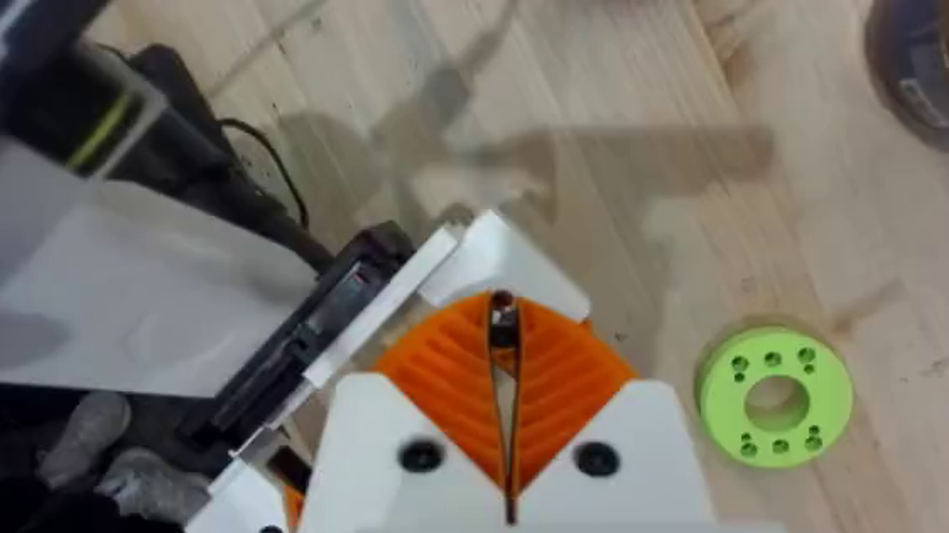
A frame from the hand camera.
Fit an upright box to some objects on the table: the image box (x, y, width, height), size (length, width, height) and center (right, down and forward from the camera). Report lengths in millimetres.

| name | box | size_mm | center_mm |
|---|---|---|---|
| lime green plastic ring | [697, 327, 156, 140] | [88, 87, 22] | [183, 79, 375] |

